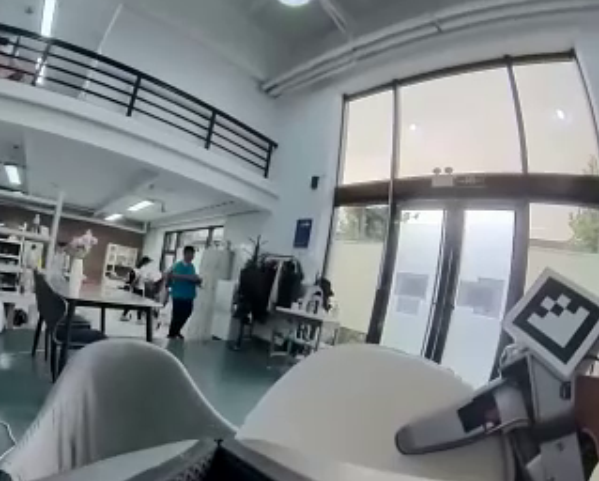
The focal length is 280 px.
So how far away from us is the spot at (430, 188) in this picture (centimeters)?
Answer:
Close to 375.4 cm.
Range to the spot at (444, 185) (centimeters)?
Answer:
It's roughly 366.2 cm from the lens.
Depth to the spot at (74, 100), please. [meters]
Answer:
The depth is 2.514 m.
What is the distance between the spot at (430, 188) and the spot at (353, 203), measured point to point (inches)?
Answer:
Close to 42.6 in.
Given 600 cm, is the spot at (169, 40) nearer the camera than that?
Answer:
Yes.
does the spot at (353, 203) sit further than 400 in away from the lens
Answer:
No.
